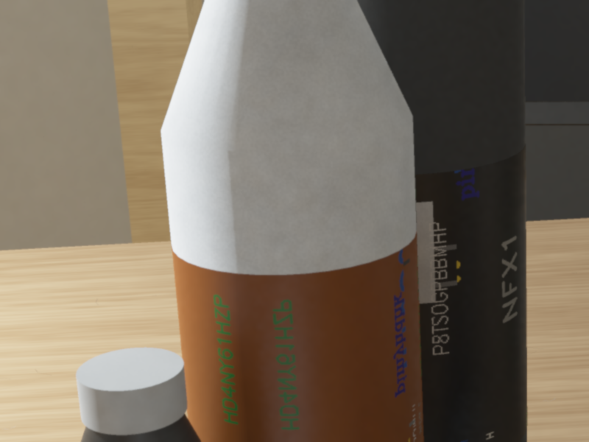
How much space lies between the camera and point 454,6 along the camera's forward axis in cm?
40.7

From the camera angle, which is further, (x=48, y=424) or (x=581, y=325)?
(x=581, y=325)

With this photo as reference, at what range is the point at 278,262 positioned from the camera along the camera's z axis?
342 mm

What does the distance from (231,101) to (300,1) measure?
0.111 ft

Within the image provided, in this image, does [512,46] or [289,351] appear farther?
[512,46]

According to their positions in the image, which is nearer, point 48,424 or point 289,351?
point 289,351

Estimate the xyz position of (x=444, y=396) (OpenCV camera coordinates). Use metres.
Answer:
(0.055, 0.064, 0.446)

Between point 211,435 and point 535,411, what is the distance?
26.0cm

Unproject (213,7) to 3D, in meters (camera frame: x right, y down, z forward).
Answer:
(-0.023, -0.061, 0.348)

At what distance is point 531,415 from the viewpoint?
584mm

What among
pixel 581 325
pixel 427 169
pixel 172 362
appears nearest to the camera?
pixel 172 362

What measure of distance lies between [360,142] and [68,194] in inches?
110.05

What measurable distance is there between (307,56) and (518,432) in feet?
0.667

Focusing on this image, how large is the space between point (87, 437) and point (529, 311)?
424 millimetres

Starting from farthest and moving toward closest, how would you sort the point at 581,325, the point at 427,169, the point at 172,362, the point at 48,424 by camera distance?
1. the point at 581,325
2. the point at 48,424
3. the point at 427,169
4. the point at 172,362

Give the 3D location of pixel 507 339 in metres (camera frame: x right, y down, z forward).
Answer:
(0.079, 0.044, 0.454)

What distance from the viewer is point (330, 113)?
33.6 centimetres

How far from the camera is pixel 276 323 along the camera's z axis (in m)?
0.348

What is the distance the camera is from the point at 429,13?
1.332 ft

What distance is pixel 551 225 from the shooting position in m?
0.872

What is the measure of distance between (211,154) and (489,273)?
0.142 meters

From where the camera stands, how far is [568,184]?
1648mm

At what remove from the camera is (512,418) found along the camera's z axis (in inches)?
18.31
